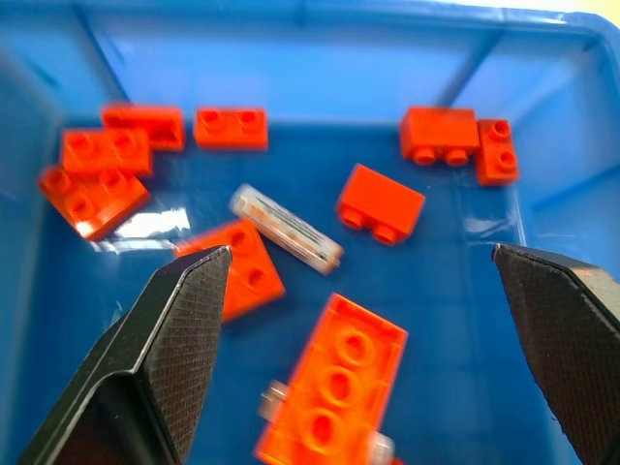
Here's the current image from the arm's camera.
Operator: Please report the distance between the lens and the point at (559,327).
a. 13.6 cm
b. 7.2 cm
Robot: b.
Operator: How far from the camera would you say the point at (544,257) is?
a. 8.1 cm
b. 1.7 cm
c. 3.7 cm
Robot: a.
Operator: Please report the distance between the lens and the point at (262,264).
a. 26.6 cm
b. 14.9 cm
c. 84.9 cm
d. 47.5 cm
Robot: b.
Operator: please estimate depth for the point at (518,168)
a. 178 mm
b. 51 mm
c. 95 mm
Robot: a.
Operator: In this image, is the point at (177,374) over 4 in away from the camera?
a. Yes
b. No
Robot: b.
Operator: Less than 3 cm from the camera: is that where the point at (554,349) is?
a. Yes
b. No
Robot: b.
